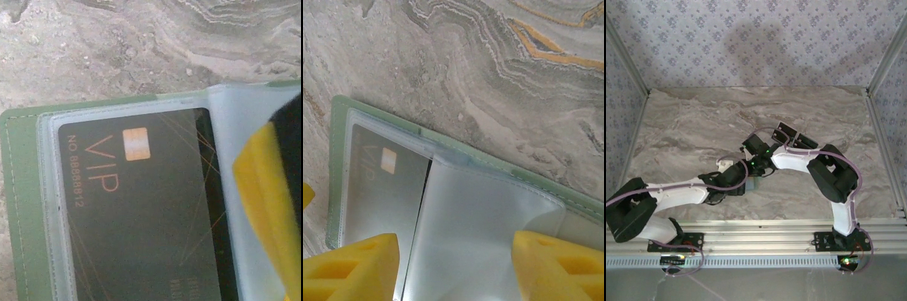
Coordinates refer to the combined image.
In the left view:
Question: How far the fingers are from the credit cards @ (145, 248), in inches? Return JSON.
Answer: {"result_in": 0.5}

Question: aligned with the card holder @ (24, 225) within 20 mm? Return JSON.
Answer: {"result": false}

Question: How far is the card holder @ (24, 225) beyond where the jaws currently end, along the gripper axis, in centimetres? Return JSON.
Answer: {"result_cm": 1.9}

